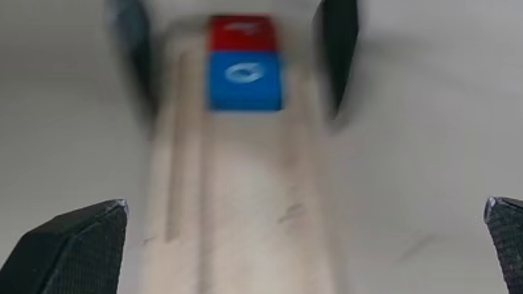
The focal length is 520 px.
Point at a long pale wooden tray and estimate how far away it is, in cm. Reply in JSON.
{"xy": [239, 253], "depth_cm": 17.1}
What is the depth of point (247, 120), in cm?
21.3
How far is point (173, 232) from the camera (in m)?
0.176
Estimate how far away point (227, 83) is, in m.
0.216
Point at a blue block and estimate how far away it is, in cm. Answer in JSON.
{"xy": [244, 79], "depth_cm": 21.9}
